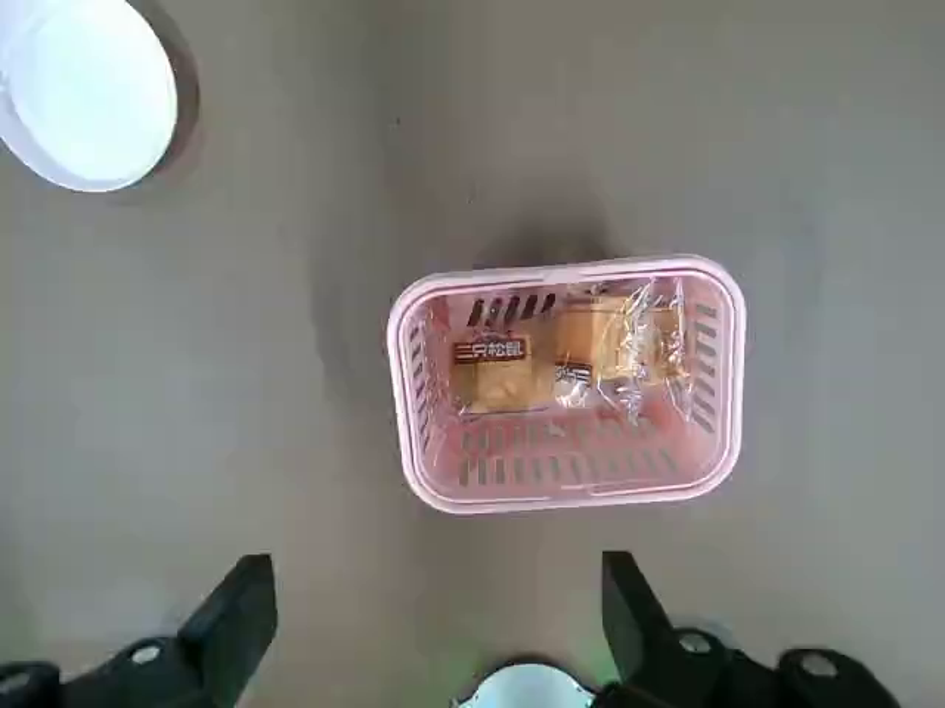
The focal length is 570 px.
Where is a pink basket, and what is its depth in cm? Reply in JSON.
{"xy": [547, 457], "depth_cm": 54.0}
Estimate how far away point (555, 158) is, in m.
0.549
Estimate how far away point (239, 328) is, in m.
0.604
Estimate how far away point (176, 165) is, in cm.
56.3
